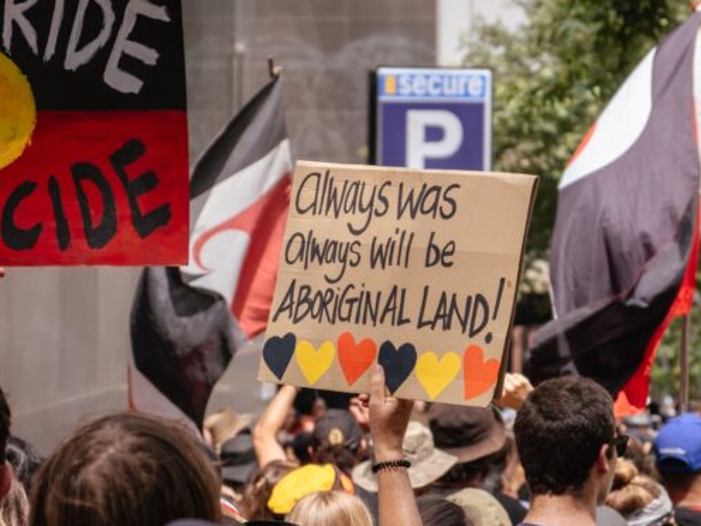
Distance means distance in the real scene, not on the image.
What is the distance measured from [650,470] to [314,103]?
27.9m

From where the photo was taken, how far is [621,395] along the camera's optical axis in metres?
7.27

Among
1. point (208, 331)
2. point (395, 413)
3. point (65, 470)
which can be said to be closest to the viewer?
point (65, 470)

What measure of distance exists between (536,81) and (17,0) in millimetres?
23175

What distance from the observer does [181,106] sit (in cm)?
427

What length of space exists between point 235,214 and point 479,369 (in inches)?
178

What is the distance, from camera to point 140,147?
431 centimetres

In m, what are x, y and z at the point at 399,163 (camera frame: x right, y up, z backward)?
(0.38, 0.77, -13.83)

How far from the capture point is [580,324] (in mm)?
7492

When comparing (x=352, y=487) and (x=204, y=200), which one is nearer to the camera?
(x=352, y=487)

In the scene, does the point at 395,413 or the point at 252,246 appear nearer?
the point at 395,413

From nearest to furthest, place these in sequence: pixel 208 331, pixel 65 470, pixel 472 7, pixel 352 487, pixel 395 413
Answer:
pixel 65 470 < pixel 395 413 < pixel 352 487 < pixel 208 331 < pixel 472 7

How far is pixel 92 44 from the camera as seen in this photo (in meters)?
4.30

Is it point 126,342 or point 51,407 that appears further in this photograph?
point 126,342

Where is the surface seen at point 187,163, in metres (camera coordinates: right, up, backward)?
(-0.39, 0.24, -4.29)

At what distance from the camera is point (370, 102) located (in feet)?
47.5

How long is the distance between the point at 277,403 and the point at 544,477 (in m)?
2.64

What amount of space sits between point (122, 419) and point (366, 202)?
6.18ft

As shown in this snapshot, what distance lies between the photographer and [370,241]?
14.7 feet

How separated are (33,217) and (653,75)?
5157mm

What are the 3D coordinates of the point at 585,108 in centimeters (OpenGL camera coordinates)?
(348, 229, -2642)

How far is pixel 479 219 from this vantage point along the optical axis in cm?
439

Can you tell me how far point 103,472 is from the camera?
103 inches
